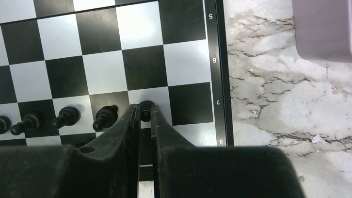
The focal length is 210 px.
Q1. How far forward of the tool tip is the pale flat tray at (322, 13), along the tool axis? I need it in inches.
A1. 1.4 in

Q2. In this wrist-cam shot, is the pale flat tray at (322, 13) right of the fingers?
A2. Yep

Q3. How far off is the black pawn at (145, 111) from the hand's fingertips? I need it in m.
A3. 0.009 m

